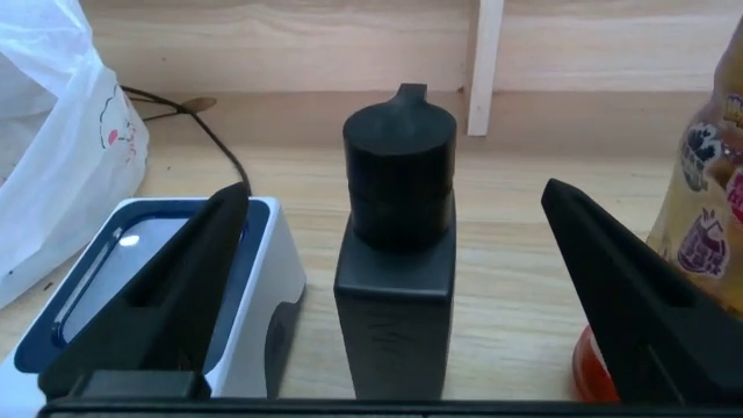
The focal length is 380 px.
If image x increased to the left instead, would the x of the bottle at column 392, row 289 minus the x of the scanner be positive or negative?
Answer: positive
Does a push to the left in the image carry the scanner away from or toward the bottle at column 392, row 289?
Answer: toward
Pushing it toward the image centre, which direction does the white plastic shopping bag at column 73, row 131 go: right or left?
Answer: right
